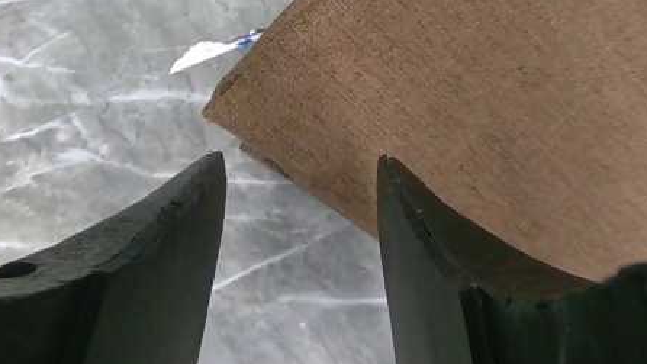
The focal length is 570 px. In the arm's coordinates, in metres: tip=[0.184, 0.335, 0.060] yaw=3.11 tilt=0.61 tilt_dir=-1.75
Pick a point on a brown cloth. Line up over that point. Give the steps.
Brown cloth: pixel (541, 29)
Where the gripper would land: (291, 126)
Error right in the image ~ 0.084 m
Error up in the image ~ 0.030 m
Image right, in the arm's axes = (cos(yaw), sin(yaw)) = (cos(3.11), sin(3.11)) = (-1.000, 0.032)
Image up, in the arm's axes = (-sin(yaw), cos(yaw)) = (-0.032, -1.000)
Move = error right * image right + error up * image up = 0.084 * (-1.000, 0.032) + 0.030 * (-0.032, -1.000) = (-0.085, -0.027) m
New position = tip + move = (0.184, 0.335) + (-0.085, -0.027) = (0.099, 0.308) m
Distance to move = sqrt((-0.085)**2 + (-0.027)**2) = 0.089 m
Lined up already (within 0.02 m)? 0.089 >= 0.02, so no
